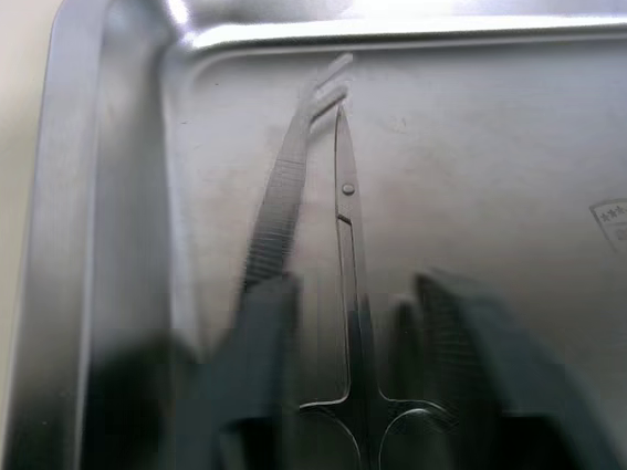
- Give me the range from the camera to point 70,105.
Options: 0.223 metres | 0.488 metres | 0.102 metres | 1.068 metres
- 0.102 metres
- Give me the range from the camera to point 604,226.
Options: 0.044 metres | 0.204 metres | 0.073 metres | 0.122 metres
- 0.122 metres
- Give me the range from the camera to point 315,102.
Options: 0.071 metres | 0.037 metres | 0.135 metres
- 0.135 metres
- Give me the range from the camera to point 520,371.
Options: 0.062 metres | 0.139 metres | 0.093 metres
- 0.062 metres
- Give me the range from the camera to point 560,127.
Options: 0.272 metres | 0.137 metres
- 0.137 metres
